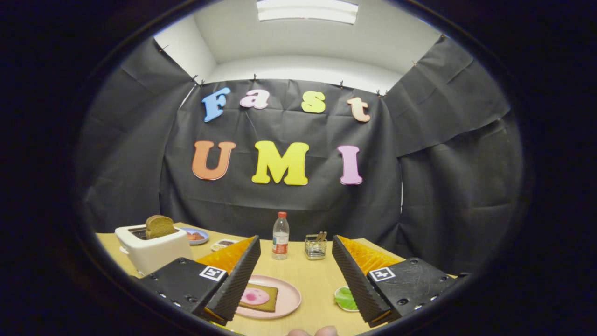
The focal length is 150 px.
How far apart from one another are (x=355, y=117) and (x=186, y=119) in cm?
140.4

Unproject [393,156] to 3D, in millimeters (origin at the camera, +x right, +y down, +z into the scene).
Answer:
(730, -129, 1054)

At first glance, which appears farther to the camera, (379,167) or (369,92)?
(369,92)

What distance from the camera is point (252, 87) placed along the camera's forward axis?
107.8 centimetres

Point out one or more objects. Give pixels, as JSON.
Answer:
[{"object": "leafy greens", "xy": [345, 298]}, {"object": "plated bread", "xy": [259, 297]}]

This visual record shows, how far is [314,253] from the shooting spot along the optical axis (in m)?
0.51

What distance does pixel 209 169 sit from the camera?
2.940ft

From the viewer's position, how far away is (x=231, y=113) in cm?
100.5

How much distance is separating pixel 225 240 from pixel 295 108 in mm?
1122

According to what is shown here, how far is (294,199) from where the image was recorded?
3.098 ft

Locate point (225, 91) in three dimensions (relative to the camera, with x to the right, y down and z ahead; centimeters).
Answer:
(-68.3, -80.1, 101.9)

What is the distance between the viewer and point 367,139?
1.08 m

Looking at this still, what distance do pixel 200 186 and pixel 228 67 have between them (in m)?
1.67

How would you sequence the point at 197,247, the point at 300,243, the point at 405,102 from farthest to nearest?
the point at 405,102, the point at 300,243, the point at 197,247

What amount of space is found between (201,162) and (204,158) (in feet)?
0.11

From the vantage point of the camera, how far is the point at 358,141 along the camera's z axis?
1.08 metres

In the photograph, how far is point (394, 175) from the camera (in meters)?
1.02

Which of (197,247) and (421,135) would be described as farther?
(421,135)
